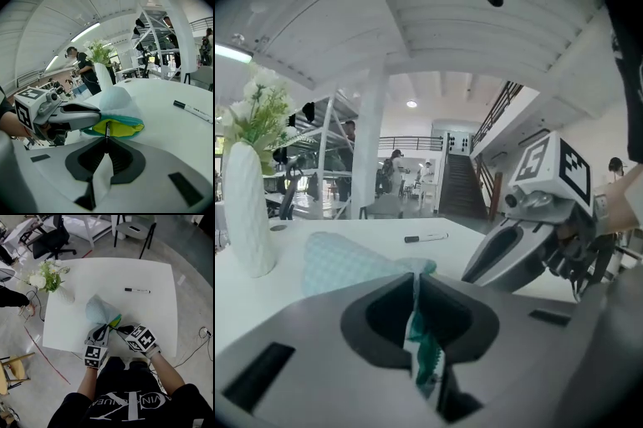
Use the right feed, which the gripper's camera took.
[INFO] distance camera to the spot at (318, 183): 94 centimeters
[INFO] farther object (the spot at (426, 95) | the spot at (345, 105)): The spot at (426, 95)
[INFO] the spot at (455, 204) depth: 414 centimeters
